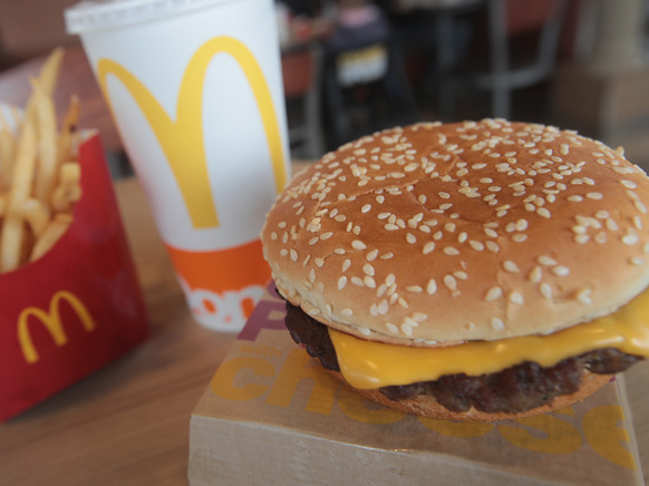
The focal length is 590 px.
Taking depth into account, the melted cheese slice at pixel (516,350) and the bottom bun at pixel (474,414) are 2.5cm apart.
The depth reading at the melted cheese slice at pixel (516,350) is 14.7cm.
